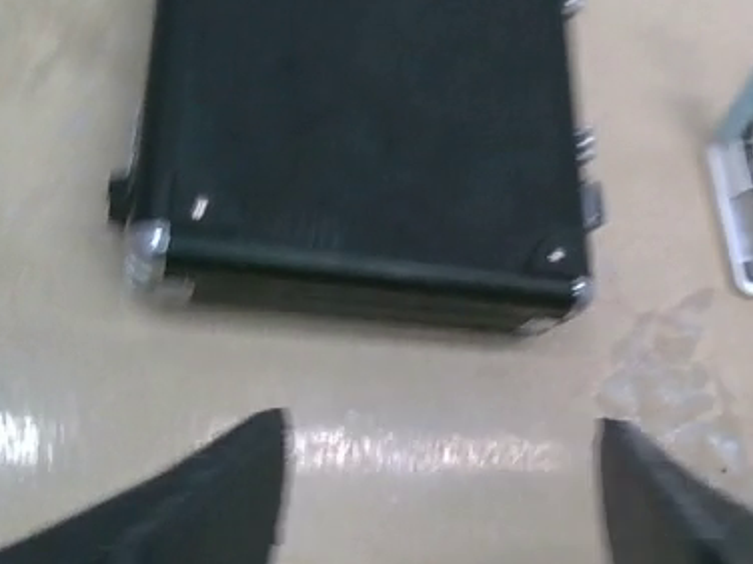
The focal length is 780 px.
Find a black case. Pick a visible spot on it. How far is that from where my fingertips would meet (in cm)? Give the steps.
Where the fingertips would meet: at (442, 431), depth ≈ 14.8 cm
Black case: at (359, 141), depth ≈ 34.1 cm
Ahead = object depth - fingertip depth = 34.1 - 14.8 = 19.3 cm
Right of the fingertips ≈ -4.7 cm
Down from the fingertips ≈ -9.5 cm
Distance = √(ahead² + right² + down²) = √(19.3² + (-4.7)² + (-9.5)²) = 22.0 cm
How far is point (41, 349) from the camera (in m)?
0.321
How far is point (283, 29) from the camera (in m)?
0.342
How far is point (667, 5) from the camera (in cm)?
54.5
